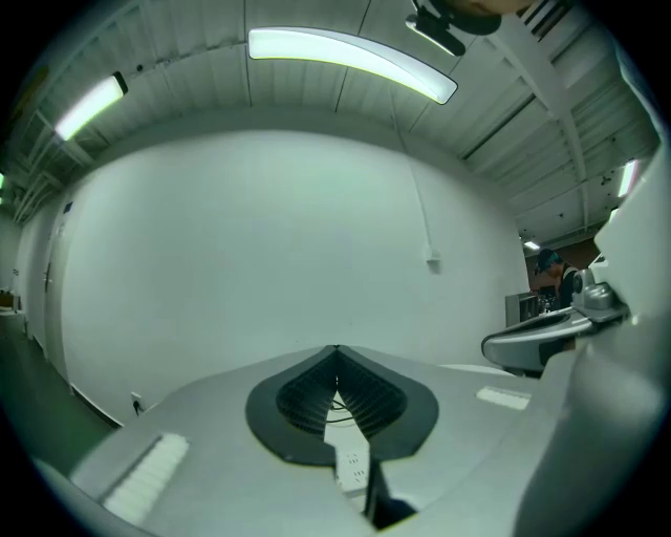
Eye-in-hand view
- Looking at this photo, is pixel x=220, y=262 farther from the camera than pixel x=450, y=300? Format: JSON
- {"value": false}
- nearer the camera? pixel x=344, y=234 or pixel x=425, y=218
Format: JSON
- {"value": "pixel x=344, y=234"}
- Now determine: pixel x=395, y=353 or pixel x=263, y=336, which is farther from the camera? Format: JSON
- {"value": "pixel x=395, y=353"}
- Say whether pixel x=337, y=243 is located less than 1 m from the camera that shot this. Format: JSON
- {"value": true}
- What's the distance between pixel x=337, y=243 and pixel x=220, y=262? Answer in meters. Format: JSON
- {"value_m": 0.548}
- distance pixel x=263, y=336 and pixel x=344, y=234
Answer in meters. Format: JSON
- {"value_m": 0.598}
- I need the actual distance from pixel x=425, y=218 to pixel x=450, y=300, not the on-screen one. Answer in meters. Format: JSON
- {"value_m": 0.548}
